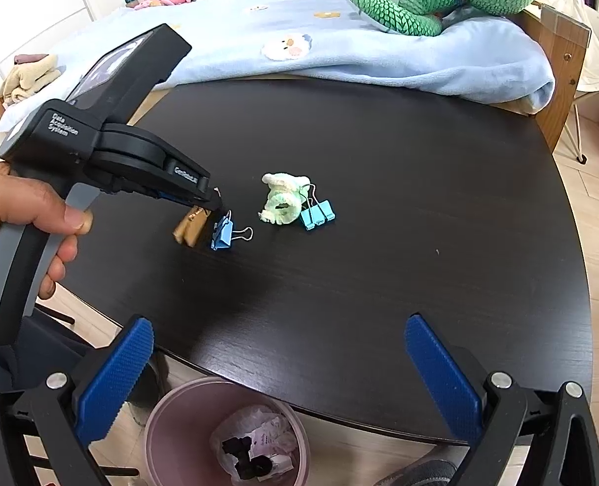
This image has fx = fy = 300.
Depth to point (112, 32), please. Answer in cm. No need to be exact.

Its depth is about 94 cm.

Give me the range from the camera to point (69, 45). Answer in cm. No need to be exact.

Its depth is about 90 cm.

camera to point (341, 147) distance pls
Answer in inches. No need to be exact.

Close to 12 in.

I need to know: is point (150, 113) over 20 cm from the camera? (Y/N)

Y.

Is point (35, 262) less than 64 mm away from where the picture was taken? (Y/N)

N.

